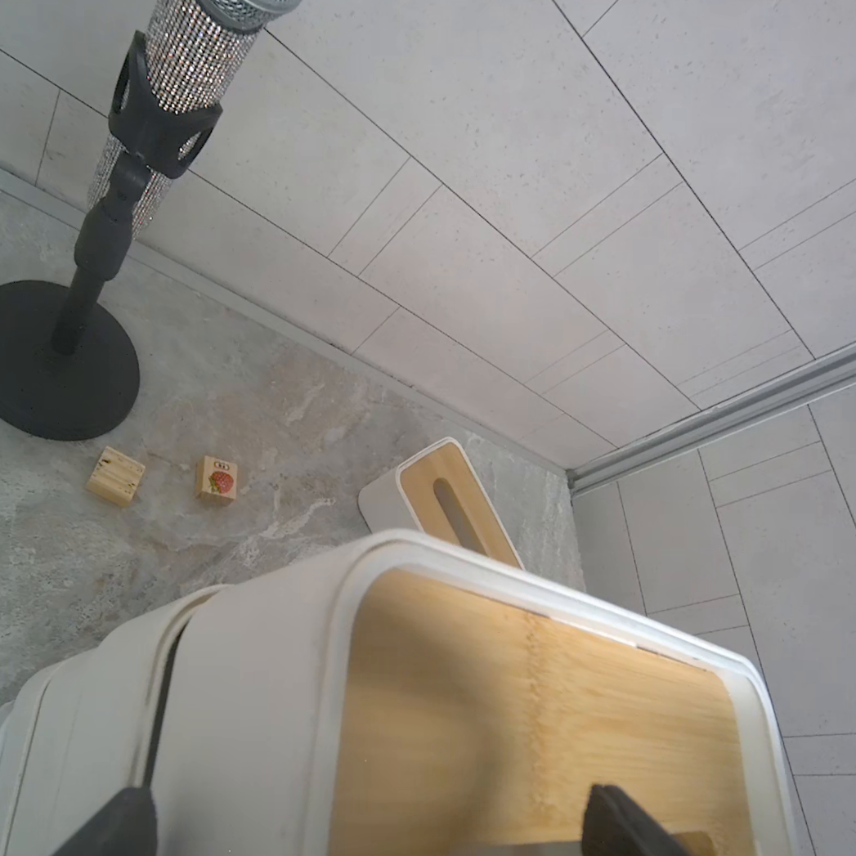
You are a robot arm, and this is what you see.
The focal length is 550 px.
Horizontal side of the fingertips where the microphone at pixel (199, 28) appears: left
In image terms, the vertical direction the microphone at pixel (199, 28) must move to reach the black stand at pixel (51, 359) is down.
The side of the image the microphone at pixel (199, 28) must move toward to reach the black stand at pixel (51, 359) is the left.
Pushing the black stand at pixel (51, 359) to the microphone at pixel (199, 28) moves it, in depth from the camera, closer
